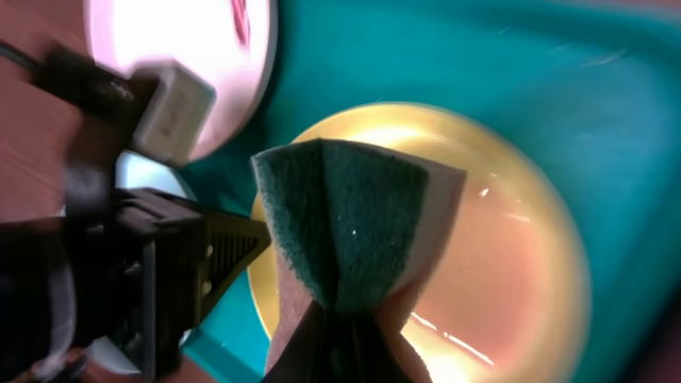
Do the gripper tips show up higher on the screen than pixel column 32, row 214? No
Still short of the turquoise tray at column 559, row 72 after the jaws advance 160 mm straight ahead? No
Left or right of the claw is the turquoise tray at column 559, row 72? Right
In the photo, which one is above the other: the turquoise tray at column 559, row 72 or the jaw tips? The turquoise tray at column 559, row 72
